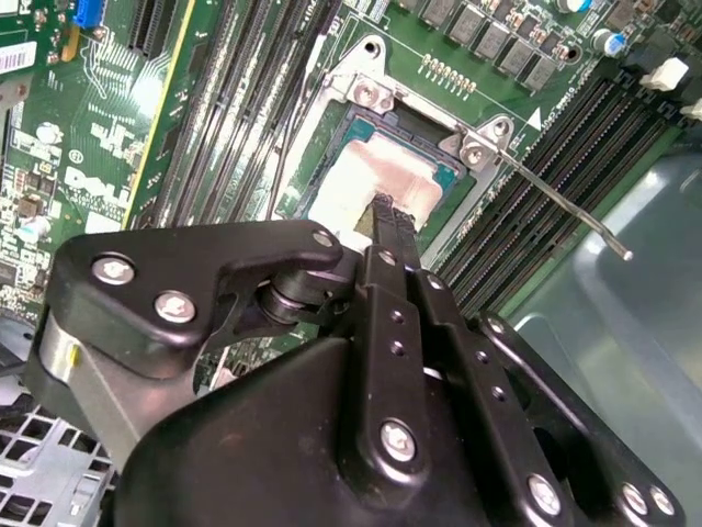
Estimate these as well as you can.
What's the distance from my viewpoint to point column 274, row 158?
167 millimeters.
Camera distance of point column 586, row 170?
166 millimeters.
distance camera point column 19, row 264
195 millimeters.
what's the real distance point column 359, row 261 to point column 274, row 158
68 millimeters.
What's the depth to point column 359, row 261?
121 millimeters.
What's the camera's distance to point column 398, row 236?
140 millimeters.
